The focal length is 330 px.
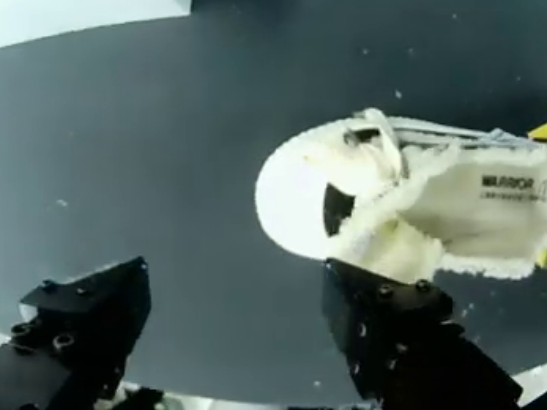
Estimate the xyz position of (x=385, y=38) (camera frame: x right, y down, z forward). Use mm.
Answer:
(91, -125, 227)

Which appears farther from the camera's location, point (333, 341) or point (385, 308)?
point (333, 341)

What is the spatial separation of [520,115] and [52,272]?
0.49 meters

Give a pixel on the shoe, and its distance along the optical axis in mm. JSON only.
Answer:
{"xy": [464, 207], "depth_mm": 220}

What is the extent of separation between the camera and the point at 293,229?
21.2 cm

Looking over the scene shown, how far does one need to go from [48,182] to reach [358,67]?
318mm

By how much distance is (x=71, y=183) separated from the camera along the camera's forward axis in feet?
0.94

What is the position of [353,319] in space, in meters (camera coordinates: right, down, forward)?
(0.022, 0.032, 0.086)

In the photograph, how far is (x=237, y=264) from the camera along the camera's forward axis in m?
0.27

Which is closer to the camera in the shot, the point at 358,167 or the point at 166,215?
the point at 358,167

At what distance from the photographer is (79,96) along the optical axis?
0.884 feet

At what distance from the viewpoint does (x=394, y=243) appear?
174 mm

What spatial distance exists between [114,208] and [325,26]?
0.797 ft

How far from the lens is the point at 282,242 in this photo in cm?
22.2

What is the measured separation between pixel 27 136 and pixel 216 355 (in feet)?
0.99

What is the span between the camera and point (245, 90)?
249 mm

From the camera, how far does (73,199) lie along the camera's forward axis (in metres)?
0.29

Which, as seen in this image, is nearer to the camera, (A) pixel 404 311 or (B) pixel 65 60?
(A) pixel 404 311
